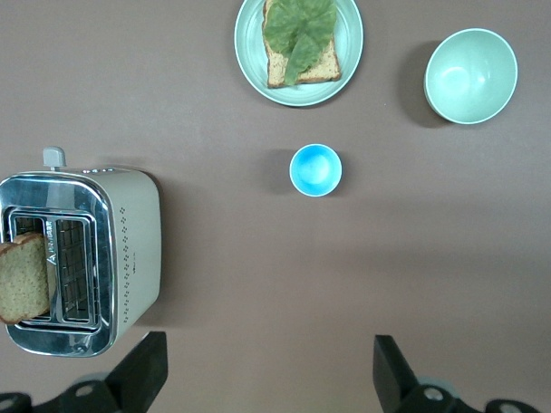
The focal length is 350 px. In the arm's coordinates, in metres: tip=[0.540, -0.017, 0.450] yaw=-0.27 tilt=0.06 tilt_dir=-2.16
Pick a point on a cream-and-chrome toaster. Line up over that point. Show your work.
Cream-and-chrome toaster: at (97, 216)
Where the gripper would land: (292, 219)
Gap right in the image ~ -0.239 m
Gap up in the image ~ 0.032 m
Image right, in the arm's axes = (cos(yaw), sin(yaw)) = (cos(-0.27), sin(-0.27)) = (0.964, -0.267)
Image up, in the arm's axes = (-sin(yaw), cos(yaw)) = (0.267, 0.964)
Move = gap right * image right + gap up * image up = -0.239 * (0.964, -0.267) + 0.032 * (0.267, 0.964) = (-0.222, 0.095) m
Goal = tip + move = (0.540, -0.017) + (-0.222, 0.095) = (0.318, 0.078) m
Length of the move = sqrt((-0.222)**2 + 0.095**2) = 0.241 m
Lined up to begin with (within 0.02 m)? 0.241 >= 0.02, so no
